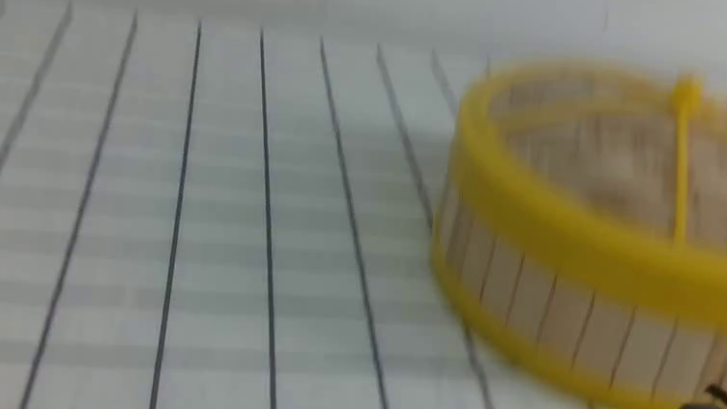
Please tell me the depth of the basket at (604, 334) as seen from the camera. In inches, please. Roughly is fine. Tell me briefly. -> 15 inches or so.
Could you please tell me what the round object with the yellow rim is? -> It looks like an open basket.
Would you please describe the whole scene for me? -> A pale surface with long dark lines and faint grey bands fills most of the view. On the right is a round, open basket-like container with yellow edging, partly cut off by the edge of the picture. The image is rather blurry.
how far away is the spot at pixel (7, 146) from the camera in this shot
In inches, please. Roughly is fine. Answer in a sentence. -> I'd say 20 inches.
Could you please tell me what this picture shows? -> A blurry, round container with yellow rims and pale, striped sides sits on a white surface marked with dark lines.
